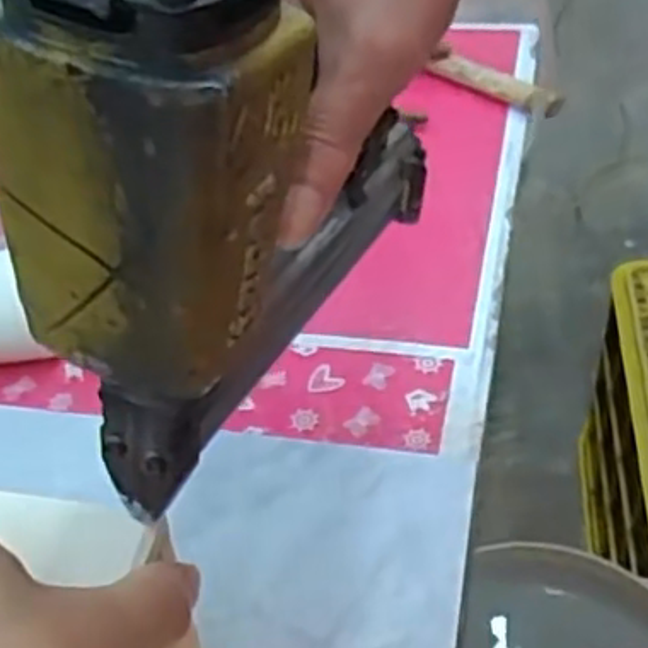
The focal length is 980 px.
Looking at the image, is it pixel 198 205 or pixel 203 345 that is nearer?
pixel 198 205

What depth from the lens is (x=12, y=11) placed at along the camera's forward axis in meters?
0.197

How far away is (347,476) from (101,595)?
8.88 inches

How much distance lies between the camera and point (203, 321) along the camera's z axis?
228mm

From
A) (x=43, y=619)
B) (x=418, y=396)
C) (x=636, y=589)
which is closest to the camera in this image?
(x=43, y=619)

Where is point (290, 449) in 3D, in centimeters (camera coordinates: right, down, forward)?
(-1.7, 6.3, 49.2)

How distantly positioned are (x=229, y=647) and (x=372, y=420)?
15.0cm

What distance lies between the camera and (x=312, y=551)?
1.458 feet

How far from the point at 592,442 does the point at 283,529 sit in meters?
0.918

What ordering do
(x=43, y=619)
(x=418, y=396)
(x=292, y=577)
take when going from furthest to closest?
(x=418, y=396)
(x=292, y=577)
(x=43, y=619)

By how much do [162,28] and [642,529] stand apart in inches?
35.95

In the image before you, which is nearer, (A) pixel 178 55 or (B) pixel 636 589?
(A) pixel 178 55

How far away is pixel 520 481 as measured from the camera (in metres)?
1.288

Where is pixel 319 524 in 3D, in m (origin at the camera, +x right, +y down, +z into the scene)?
(-0.002, 0.093, 0.457)

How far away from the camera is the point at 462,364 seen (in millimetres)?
537

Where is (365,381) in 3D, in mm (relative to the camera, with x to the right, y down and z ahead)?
(23, 31, 538)

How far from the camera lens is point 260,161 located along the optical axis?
219mm

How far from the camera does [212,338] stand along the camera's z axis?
0.236 metres

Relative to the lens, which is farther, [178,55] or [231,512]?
[231,512]

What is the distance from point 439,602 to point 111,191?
0.278 metres

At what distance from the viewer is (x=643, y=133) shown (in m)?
1.933

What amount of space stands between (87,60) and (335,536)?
0.303 m

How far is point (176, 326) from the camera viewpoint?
0.739 ft
